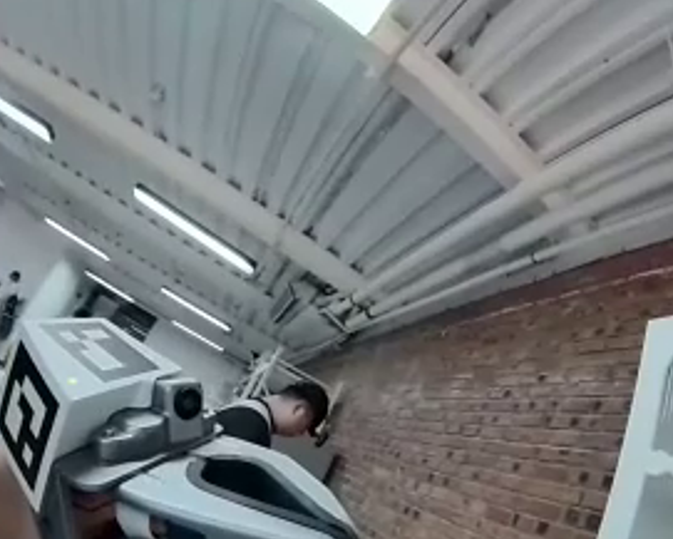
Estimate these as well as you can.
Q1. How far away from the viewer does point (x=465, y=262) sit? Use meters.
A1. 1.871 m

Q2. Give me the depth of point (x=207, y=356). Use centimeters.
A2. 565.1 cm

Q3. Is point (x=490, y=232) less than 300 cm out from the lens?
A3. yes

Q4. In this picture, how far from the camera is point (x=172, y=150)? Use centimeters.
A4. 319.3 cm

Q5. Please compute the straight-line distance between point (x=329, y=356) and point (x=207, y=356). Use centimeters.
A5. 226.2 cm

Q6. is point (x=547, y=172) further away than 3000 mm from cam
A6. no

